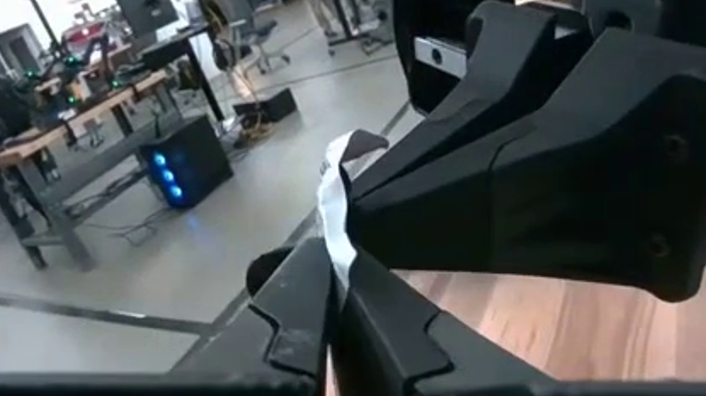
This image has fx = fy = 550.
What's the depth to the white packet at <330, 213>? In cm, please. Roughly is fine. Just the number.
11
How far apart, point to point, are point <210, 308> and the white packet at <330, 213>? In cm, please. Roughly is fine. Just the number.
229
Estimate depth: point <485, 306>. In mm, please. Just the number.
491
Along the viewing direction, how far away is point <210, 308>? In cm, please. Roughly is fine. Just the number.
227
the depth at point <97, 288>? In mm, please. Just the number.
2802
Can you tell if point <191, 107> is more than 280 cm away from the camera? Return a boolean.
true
